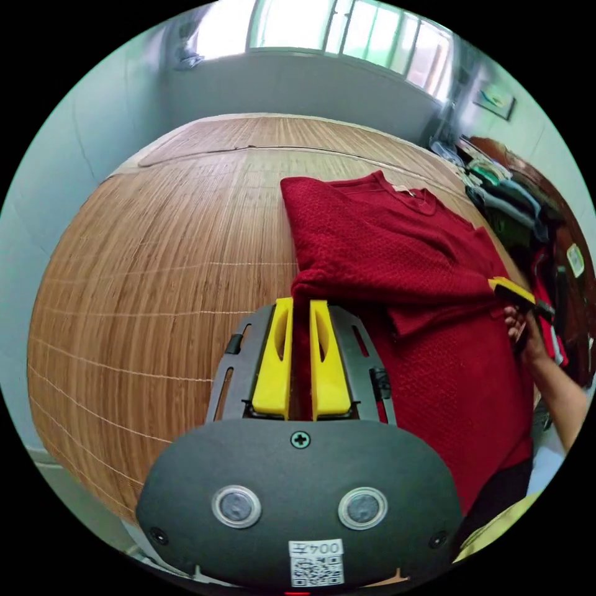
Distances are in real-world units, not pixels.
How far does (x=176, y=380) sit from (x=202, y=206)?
257 millimetres

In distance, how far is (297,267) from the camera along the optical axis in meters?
0.204

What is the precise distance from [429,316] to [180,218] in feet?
1.234

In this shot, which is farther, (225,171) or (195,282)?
(225,171)

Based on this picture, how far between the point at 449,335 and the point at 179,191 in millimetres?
507

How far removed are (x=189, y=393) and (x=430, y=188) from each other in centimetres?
74.1

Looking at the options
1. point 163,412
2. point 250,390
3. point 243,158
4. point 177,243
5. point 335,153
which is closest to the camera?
point 250,390

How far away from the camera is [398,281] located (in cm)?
16.7

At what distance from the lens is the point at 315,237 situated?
175 millimetres

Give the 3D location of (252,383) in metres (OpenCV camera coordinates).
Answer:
(-0.020, 0.035, 0.069)

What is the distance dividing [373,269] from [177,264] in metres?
0.233

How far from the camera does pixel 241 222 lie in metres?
0.225

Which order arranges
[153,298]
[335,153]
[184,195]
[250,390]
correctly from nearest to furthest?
[250,390] < [153,298] < [184,195] < [335,153]

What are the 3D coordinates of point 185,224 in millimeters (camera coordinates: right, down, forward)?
(-174, -120, 216)

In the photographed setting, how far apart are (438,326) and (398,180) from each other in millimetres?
422

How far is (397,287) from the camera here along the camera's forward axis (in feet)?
0.534

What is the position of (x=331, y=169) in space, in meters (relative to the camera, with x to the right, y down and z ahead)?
(0.073, -0.306, 0.327)

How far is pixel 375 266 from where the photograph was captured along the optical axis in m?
0.172

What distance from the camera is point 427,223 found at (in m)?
0.251

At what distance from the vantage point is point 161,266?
0.184m

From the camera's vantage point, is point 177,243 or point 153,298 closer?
point 153,298

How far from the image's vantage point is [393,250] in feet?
0.633

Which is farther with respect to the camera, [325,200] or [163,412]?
[325,200]
